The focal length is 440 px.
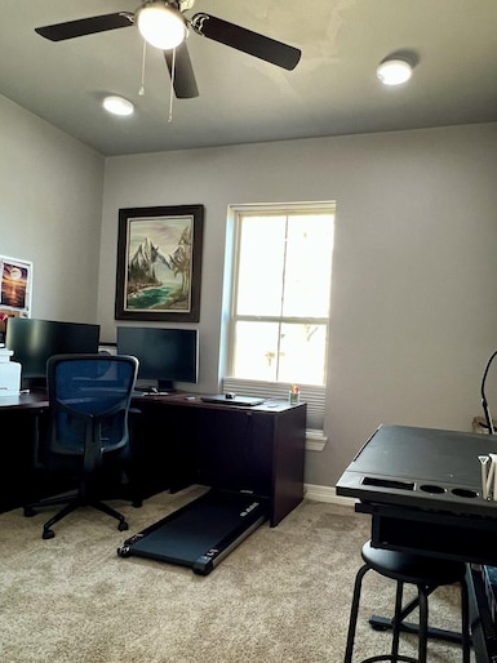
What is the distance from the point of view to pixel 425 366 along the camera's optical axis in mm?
3180

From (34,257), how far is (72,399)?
1.50 m

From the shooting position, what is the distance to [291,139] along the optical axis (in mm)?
3679

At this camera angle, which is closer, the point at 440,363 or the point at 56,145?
the point at 440,363

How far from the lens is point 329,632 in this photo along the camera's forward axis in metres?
1.77

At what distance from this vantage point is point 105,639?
5.77 feet

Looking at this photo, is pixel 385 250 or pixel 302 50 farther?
pixel 385 250

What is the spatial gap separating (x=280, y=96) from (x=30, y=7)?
146 cm

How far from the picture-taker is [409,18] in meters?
2.22

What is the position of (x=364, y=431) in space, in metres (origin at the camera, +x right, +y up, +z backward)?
(0.92, -0.78, -3.33)

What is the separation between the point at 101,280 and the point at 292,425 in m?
2.38

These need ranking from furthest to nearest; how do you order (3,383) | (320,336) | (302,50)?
(320,336) > (3,383) > (302,50)

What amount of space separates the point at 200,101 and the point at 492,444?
9.50 ft

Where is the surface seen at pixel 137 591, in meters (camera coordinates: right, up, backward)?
(-0.51, -1.24, -2.11)

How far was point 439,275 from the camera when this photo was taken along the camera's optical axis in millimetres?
3184

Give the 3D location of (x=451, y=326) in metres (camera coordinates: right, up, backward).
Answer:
(1.51, 0.03, -3.13)

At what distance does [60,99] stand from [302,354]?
2.62 meters

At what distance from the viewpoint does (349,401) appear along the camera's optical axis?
11.1 feet

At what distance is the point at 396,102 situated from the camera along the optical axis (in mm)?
2977

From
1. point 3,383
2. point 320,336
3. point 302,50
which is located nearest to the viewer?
point 302,50

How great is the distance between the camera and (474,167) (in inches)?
123

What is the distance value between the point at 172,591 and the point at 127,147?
3.60 meters

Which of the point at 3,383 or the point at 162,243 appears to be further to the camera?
the point at 162,243
